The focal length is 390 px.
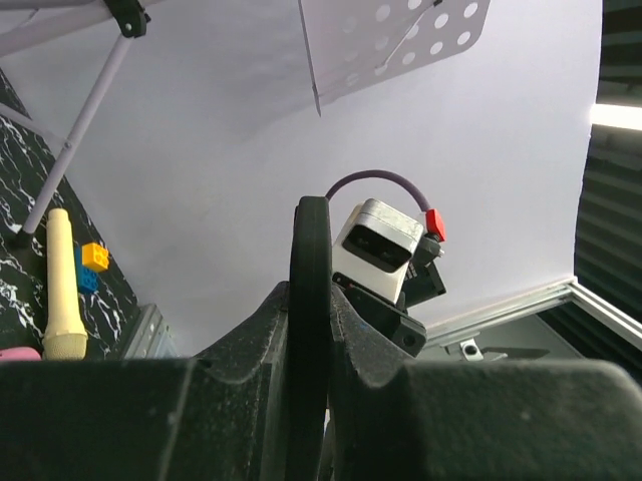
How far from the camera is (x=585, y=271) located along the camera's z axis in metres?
2.932

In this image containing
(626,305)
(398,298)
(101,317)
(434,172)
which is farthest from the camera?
(626,305)

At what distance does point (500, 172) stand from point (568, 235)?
256 millimetres

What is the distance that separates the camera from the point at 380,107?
0.693 m

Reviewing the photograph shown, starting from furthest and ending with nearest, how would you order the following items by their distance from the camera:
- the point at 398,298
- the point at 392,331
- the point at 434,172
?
1. the point at 434,172
2. the point at 398,298
3. the point at 392,331

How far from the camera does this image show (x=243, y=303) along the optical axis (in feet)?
2.794

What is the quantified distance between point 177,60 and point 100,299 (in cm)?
41.4

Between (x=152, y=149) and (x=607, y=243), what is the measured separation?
3.039 meters

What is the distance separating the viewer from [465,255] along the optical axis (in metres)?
0.865

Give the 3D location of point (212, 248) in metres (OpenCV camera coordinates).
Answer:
(-0.201, 0.008, 0.781)

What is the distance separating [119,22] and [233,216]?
0.392 metres

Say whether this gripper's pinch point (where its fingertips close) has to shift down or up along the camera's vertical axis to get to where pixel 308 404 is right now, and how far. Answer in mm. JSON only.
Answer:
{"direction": "down", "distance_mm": 24}

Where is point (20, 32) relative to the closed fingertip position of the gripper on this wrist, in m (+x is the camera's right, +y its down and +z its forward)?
(-0.307, -0.241, 0.260)

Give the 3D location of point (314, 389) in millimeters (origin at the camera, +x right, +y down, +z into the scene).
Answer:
(0, 39, 105)

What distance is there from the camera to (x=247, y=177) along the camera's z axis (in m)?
0.725

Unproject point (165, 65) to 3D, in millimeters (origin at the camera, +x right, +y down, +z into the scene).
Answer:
(-243, -292, 637)

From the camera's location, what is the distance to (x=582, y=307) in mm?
896

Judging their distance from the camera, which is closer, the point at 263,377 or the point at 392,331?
the point at 263,377

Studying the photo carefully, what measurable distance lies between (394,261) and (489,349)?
2.795 ft

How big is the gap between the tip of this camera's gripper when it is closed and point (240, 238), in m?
0.646

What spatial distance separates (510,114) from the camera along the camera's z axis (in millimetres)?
728

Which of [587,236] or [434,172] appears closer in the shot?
[434,172]

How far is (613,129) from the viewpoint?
2.431 meters

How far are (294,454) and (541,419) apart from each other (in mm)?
88

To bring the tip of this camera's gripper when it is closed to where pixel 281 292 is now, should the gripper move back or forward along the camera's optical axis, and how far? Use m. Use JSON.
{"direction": "back", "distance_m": 0.019}

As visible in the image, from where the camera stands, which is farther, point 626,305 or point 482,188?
point 626,305

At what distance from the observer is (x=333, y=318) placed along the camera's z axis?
10.6 cm
